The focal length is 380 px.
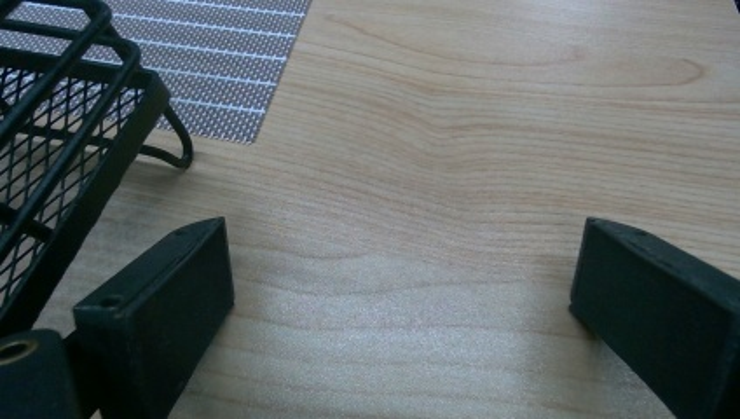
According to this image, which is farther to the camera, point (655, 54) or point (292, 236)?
point (655, 54)

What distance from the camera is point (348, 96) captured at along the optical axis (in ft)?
0.434

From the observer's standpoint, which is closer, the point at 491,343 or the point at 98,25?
the point at 98,25

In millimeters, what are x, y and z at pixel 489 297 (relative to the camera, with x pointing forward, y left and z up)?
(101, -32, -23)

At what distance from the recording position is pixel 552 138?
12.5 cm

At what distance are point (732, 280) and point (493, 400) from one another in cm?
5.3

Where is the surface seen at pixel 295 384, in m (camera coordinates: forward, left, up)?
(0.091, 0.017, -0.042)

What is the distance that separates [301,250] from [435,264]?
38 mm

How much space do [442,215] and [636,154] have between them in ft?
0.226

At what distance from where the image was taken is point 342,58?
141 millimetres

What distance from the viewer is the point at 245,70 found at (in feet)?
0.452

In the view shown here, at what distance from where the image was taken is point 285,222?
110 mm

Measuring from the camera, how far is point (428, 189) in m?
0.116

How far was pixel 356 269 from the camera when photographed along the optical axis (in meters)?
0.104

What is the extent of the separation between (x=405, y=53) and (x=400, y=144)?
4.2 cm

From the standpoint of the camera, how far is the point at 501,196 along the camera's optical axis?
0.376 ft

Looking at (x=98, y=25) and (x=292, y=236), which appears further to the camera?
(x=292, y=236)
